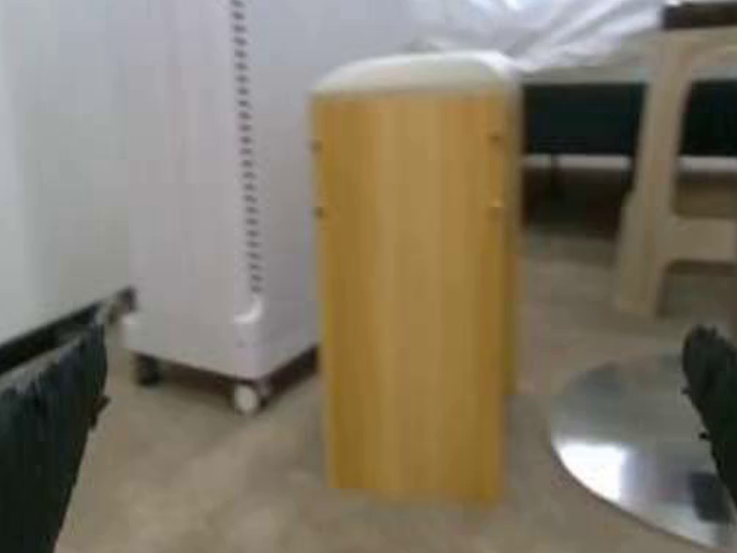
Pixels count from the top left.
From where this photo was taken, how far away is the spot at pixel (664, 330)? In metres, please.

1.380

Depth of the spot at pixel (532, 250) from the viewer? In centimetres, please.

193.8

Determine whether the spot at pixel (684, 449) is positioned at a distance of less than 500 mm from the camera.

no

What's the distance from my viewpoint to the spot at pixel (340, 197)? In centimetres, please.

87.5

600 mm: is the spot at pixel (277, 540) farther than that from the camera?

yes

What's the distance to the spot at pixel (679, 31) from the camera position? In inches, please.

57.2

